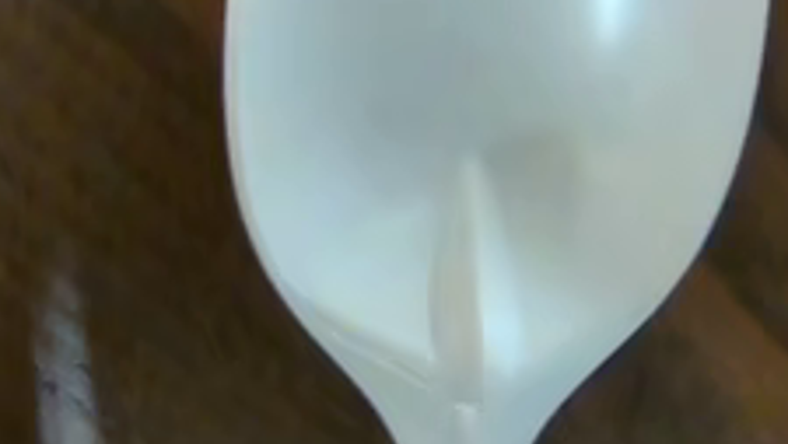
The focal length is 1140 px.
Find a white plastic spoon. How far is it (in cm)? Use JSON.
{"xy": [502, 5], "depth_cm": 8.3}
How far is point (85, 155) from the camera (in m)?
0.088
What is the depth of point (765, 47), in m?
0.093
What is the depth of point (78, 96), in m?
0.087
